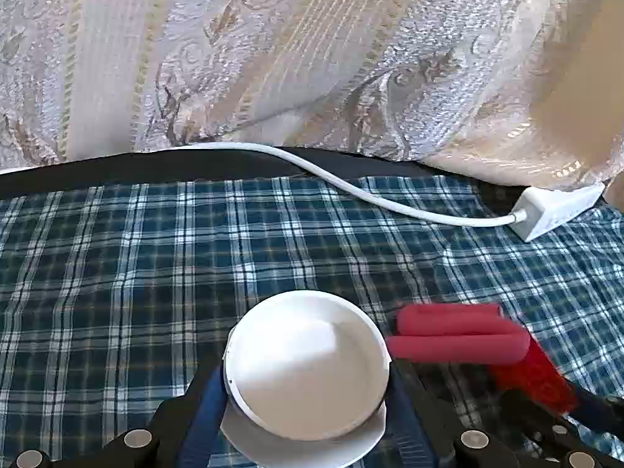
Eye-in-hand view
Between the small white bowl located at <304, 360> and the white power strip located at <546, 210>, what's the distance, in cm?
28.0
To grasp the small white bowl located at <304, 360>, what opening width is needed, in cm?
5.0
